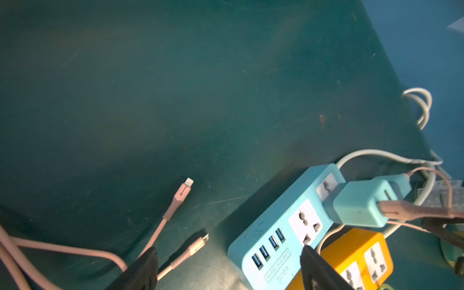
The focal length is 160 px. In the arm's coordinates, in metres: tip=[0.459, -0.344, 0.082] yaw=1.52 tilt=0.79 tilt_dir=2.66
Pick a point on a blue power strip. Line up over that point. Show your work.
Blue power strip: pixel (293, 224)
Spot straight below the gripper: (203, 229)
Error right in the image ≈ 0.083 m
Error up in the image ≈ 0.004 m
Image right, in the arm's axes = (cos(yaw), sin(yaw)) = (cos(1.52), sin(1.52)) = (0.051, 0.999)
Image up, in the arm's axes = (-sin(yaw), cos(yaw)) = (-0.999, 0.051)
Move = error right · image right + error up · image up = 0.083 · (0.051, 0.999) + 0.004 · (-0.999, 0.051) = (0.000, 0.083) m
Target = tip + move = (0.459, -0.344) + (0.000, 0.083) = (0.459, -0.261) m
Length of the move = √(0.000² + 0.083²) = 0.083 m
Lined up before the move (within 0.02 m)? 0.083 ≥ 0.02, so no
